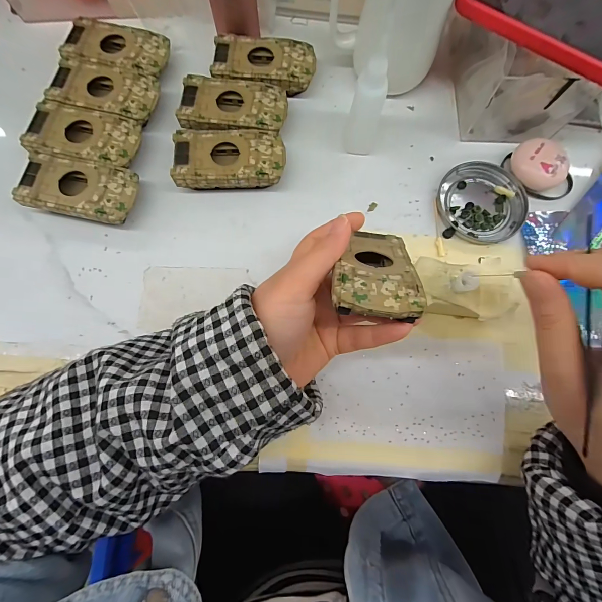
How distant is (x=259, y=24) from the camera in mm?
347

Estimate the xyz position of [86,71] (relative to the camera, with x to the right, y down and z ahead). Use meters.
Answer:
(-0.201, -0.215, 0.310)

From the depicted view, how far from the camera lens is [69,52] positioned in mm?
315

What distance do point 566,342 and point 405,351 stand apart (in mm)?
116

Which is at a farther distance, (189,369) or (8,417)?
(8,417)

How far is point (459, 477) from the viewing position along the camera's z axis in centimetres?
25.6

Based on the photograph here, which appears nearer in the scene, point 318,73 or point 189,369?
point 189,369

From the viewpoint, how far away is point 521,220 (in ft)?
0.98

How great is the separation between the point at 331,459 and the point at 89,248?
0.895 ft

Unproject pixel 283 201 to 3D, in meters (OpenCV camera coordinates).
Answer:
(-0.016, -0.093, 0.311)

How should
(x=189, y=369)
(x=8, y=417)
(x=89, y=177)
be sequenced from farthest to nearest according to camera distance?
(x=89, y=177), (x=8, y=417), (x=189, y=369)

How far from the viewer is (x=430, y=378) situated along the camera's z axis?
10.57 inches

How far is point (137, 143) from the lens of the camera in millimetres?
299

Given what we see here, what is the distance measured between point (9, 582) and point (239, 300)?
214 millimetres

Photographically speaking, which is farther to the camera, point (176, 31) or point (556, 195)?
point (176, 31)

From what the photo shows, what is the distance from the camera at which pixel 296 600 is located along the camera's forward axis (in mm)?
225

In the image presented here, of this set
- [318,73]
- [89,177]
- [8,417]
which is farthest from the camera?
[318,73]

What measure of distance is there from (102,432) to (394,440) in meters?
0.20

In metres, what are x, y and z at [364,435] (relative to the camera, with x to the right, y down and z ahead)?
(0.049, 0.104, 0.257)

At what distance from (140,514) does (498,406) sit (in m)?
0.27

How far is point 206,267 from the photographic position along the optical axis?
0.956 feet

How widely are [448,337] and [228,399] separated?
19.7 centimetres

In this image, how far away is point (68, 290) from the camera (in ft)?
0.93
